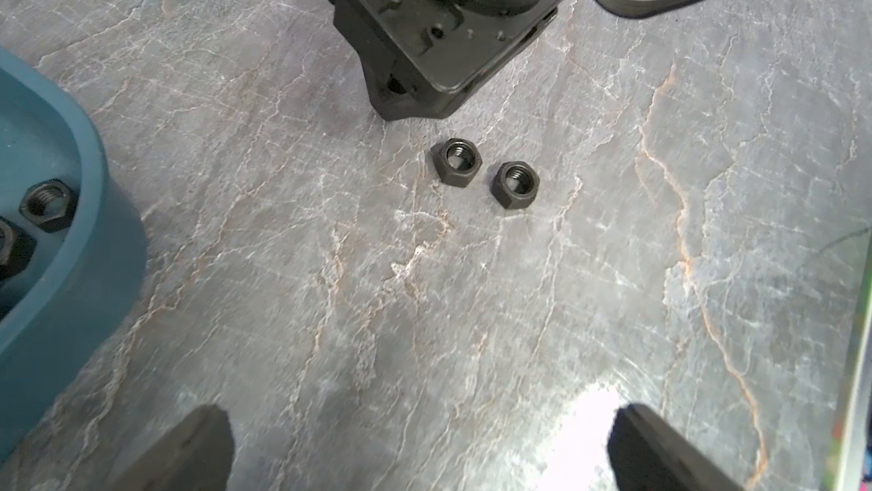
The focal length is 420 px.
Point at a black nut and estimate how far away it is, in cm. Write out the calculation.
Position in the image: (515, 183)
Opposite edges: (498, 202), (532, 168)
Size in the image = sqrt((532 - 498)^2 + (202 - 168)^2) = 48 px
Real size: about 2.4 cm
Distance = focal length * real size / size in the image = 420 * 2.4 / 48 = 21.0 cm
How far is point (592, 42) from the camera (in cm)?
27.8
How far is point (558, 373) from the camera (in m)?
0.186
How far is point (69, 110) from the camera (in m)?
0.132
